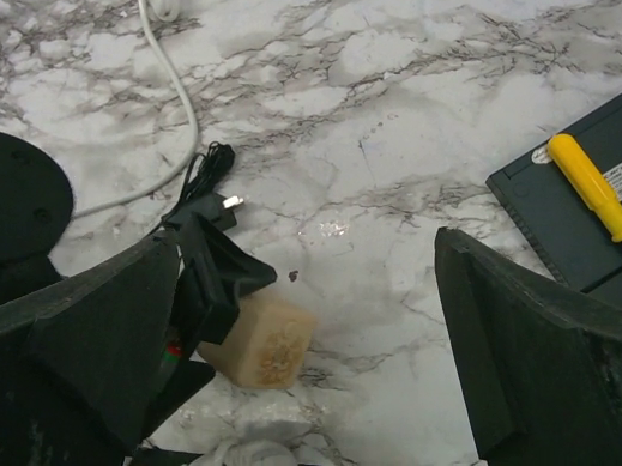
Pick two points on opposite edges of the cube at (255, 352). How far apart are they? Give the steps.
True span ≈ 6.4 cm
Edge pixels: (231, 381), (297, 305)
Span in the image = sqrt((297 - 231)^2 + (381 - 305)^2) = 101 px
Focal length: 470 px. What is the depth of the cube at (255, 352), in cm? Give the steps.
Depth = focal length * true span / span in the image = 470 * 6.4 / 101 = 29.8 cm
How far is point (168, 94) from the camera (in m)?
0.445
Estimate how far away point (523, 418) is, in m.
0.097
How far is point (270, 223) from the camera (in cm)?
39.7
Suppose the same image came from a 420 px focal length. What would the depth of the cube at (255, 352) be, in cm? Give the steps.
Depth = focal length * true span / span in the image = 420 * 6.4 / 101 = 26.6 cm
